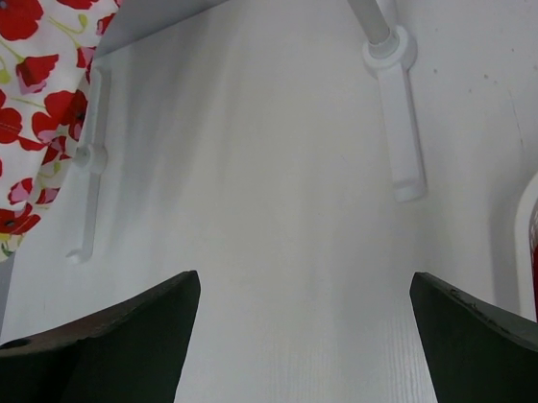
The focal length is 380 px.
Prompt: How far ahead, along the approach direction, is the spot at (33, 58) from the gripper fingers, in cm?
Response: 29.0 centimeters or so.

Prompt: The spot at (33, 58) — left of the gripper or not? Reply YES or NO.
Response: YES

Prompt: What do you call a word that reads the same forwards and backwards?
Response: A palindrome

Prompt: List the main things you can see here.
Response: Floral cloth, white surface, two white bar-shaped fittings, white-rimmed object, black gripper fingers

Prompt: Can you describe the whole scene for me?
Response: A black two-fingered gripper is held over a plain white surface with two long white fittings on it. Cloth patterned with red flowers hangs in at the upper left, and part of something with a curved white rim and some red inside shows at the right edge.

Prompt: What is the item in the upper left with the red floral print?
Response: A piece of fabric

